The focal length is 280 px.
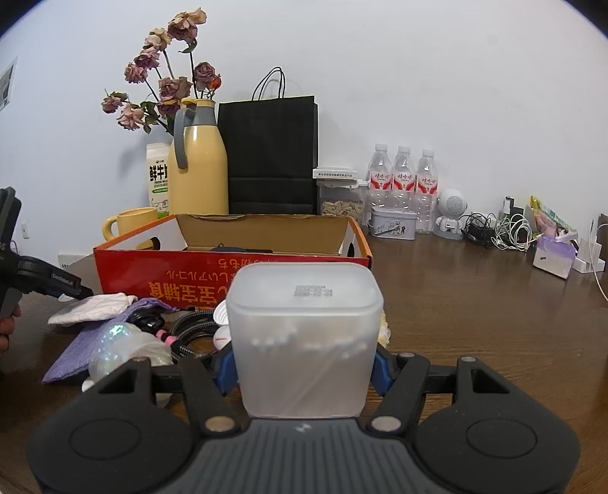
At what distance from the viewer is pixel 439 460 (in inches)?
1.63

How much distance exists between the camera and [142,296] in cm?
29.5

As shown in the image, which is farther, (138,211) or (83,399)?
(138,211)

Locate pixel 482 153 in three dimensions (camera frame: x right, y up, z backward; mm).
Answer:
(506, 343, -637)

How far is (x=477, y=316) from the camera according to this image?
303 millimetres

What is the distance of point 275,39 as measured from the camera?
0.597m

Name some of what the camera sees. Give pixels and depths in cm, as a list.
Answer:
- black paper bag [272,151]: 62.6 cm
- frosted plastic box [306,334]: 9.4 cm
- tin [391,224]: 62.3 cm

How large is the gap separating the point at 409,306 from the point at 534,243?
59.4 cm

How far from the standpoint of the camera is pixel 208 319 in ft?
0.875

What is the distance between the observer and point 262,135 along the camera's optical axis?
0.619 meters

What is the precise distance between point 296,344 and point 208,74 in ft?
2.189

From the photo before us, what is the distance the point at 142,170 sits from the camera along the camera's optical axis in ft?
2.603

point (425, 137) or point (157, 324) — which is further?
point (425, 137)

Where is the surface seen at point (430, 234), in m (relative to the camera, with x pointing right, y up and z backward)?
(0.334, 0.106, -0.695)

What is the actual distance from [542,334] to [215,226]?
0.539 meters

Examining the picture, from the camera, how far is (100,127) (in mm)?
748

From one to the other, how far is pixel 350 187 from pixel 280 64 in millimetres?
428

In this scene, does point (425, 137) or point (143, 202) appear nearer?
point (425, 137)
